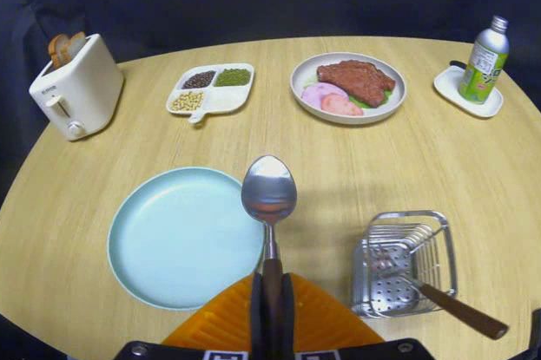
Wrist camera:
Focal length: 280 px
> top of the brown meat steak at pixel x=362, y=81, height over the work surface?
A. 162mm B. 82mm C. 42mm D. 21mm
C.
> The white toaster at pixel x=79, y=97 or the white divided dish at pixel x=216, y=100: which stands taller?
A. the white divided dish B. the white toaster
B.
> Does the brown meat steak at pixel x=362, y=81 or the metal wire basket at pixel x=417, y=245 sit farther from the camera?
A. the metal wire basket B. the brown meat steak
B.
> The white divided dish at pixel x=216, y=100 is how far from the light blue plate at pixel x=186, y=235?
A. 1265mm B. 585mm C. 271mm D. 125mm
C.
